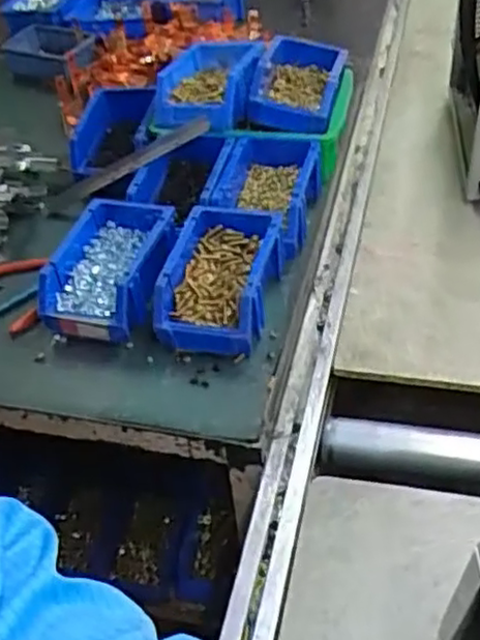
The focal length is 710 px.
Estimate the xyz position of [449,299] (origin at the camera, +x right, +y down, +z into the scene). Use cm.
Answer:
(23.3, -2.2, 78.8)

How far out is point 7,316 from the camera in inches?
31.34

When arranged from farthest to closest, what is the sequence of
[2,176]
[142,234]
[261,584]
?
[2,176] → [142,234] → [261,584]

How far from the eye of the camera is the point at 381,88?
113.9cm

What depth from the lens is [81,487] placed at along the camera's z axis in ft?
3.39

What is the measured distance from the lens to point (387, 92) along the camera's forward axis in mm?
1161

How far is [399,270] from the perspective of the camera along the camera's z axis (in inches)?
32.20

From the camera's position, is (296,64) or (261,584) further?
(296,64)

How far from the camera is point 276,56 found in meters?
0.95

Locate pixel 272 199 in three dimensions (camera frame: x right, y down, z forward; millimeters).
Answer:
(39, -144, 859)

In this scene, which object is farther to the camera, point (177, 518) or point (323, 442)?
point (177, 518)

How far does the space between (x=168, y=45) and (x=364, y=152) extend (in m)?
0.39

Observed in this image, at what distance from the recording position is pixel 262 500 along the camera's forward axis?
61.9 centimetres

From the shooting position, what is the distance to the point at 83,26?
1.26 metres

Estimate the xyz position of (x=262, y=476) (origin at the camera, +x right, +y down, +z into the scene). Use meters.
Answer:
(0.021, 0.145, 0.648)

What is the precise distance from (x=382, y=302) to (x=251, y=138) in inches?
10.57

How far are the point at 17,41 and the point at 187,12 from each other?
15.24 inches

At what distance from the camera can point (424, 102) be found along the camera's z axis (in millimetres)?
1052

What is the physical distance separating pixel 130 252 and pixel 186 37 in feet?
1.72

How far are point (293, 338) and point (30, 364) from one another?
27.8 cm

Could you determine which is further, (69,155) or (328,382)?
(69,155)

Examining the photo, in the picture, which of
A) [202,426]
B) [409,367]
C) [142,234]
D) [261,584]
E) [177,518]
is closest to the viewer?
[261,584]

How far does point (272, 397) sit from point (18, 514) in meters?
0.36
